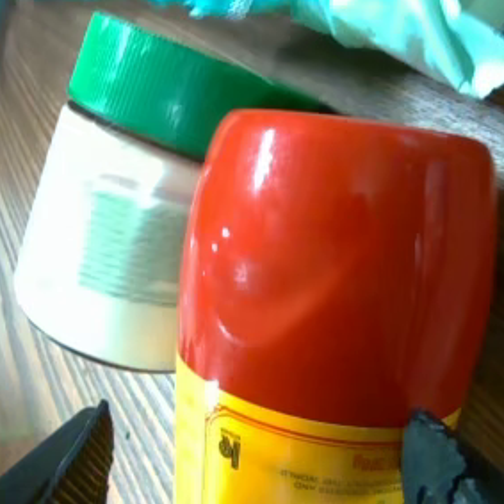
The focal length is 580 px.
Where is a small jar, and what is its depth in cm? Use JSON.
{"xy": [152, 93], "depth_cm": 13.0}
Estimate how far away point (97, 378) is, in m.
0.257
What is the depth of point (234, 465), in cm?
10.8
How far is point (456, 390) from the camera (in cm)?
10.9
